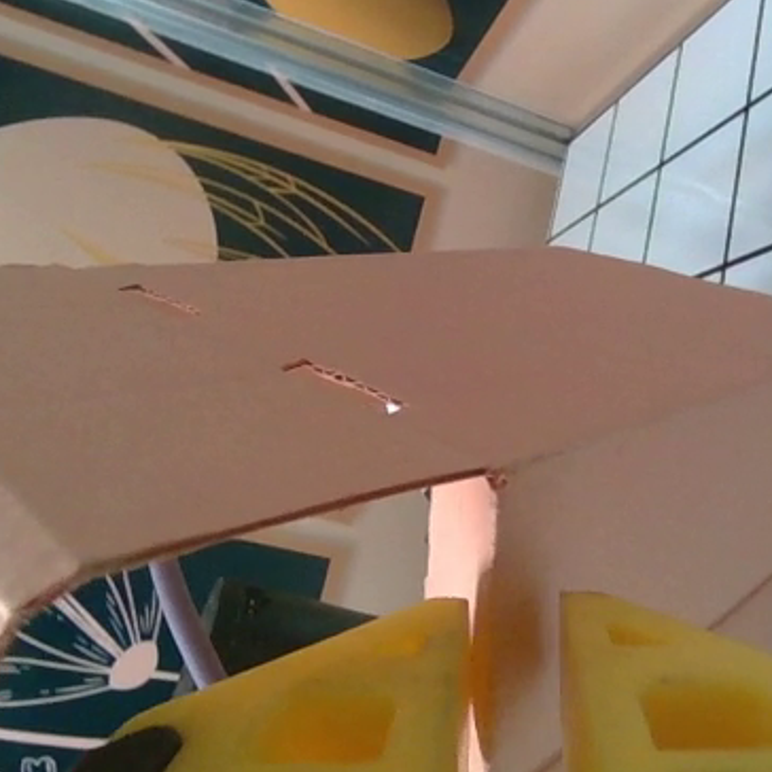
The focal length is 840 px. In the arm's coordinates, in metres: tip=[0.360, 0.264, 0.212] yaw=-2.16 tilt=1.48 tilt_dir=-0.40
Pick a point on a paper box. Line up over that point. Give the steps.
Paper box: pixel (37, 429)
Going straight down, the gripper lands at: (514, 640)
Error right in the picture ≈ 0.010 m (measured parallel to the ground, though from here the point appears left of the landing spot)
Error up in the picture ≈ 0.003 m
Picture right, in the arm's axes = (cos(yaw), sin(yaw)) = (cos(-2.16), sin(-2.16)) = (-0.556, -0.831)
Picture up, in the arm's axes = (-sin(yaw), cos(yaw)) = (0.831, -0.556)
Move = error right × picture right + error up × picture up = 0.010 × (-0.556, -0.831) + 0.003 × (0.831, -0.556) = (-0.003, -0.010) m
Goal = tip + move = (0.360, 0.264) + (-0.003, -0.010) = (0.357, 0.254) m
Length of the move = √((-0.003)² + (-0.010)²) = 0.010 m
Lined up to begin with (within 0.02 m)? 0.010 < 0.02, so yes
